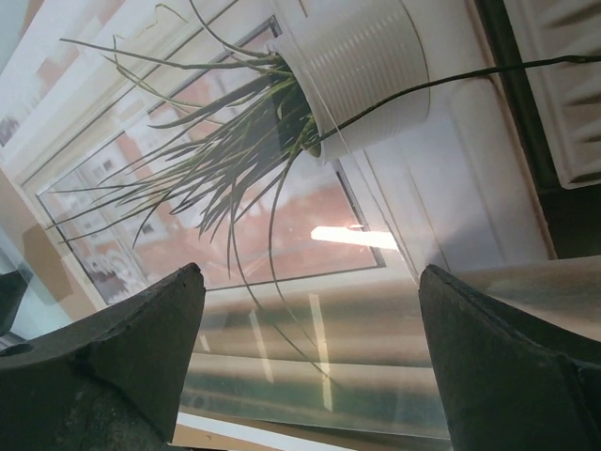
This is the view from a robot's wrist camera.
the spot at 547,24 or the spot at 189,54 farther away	the spot at 189,54
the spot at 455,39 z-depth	0.108 metres
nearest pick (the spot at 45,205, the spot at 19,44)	the spot at 19,44
